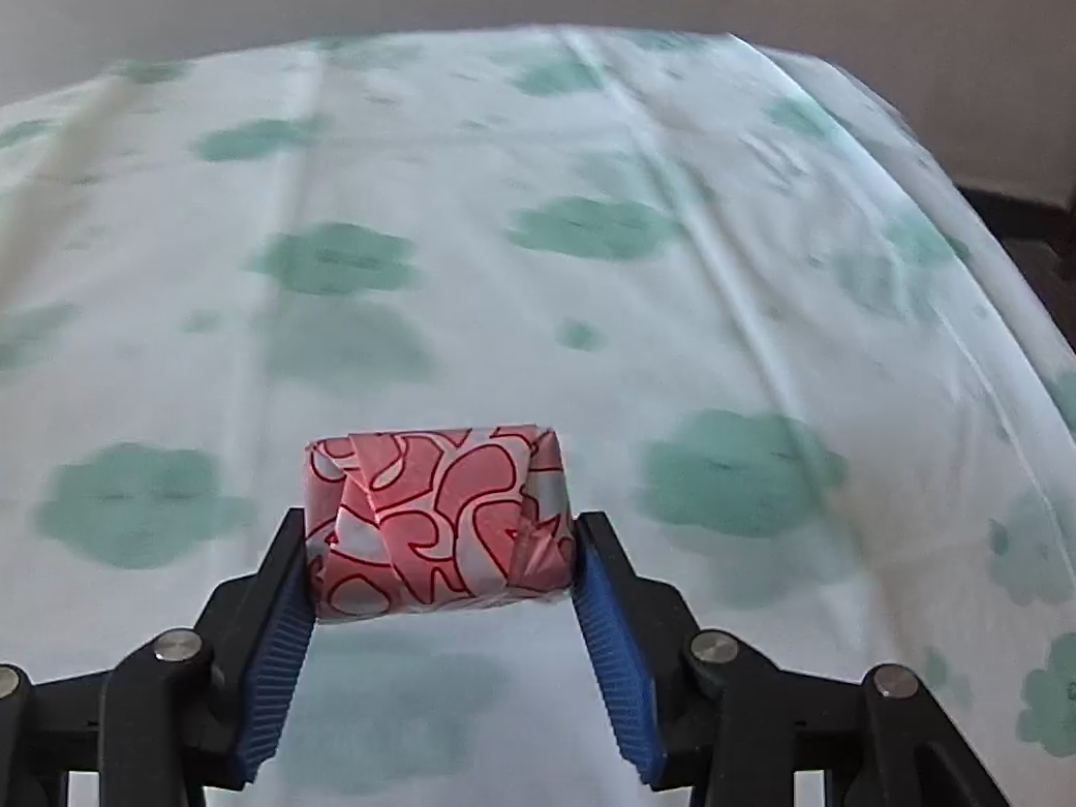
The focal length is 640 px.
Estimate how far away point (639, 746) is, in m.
0.07
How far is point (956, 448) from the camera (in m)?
0.17
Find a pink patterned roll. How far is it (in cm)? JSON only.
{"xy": [418, 520], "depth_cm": 10.6}
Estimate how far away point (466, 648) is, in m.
0.15
